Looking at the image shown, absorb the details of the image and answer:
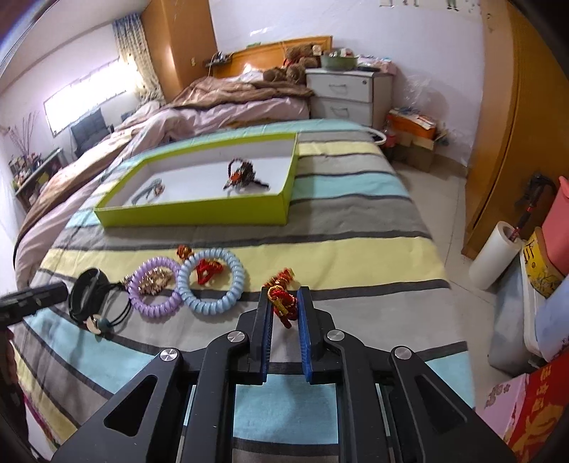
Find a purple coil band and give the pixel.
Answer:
(155,290)

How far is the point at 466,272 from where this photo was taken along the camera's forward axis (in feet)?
2.13

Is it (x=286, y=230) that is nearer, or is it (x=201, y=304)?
(x=201, y=304)

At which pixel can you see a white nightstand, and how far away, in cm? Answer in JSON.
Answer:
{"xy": [349, 93], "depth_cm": 91.3}

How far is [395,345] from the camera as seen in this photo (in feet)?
0.36

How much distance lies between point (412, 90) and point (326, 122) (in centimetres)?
117.0

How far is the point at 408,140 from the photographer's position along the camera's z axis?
104.8 centimetres

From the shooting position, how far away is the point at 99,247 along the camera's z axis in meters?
0.22

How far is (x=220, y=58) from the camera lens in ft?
5.30

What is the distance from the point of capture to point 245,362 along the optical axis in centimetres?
6.5

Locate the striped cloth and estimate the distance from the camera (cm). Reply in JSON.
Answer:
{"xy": [356, 249], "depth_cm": 16.6}

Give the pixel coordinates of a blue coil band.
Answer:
(212, 281)

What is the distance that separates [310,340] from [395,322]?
0.271 feet

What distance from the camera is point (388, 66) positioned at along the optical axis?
88.6cm

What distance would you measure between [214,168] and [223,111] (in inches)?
29.93

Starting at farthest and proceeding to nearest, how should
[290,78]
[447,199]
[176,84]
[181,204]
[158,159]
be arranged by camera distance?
[176,84] → [290,78] → [447,199] → [158,159] → [181,204]

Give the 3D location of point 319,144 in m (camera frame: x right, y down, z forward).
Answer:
(0.056, -0.145, 0.310)

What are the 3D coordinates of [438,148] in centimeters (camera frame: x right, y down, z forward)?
(103.1, -59.8, 108.7)

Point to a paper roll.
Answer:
[494, 255]

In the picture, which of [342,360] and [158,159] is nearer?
[342,360]

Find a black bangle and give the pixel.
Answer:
(84,292)

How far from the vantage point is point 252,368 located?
0.06 metres

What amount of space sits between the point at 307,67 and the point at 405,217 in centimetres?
129.2
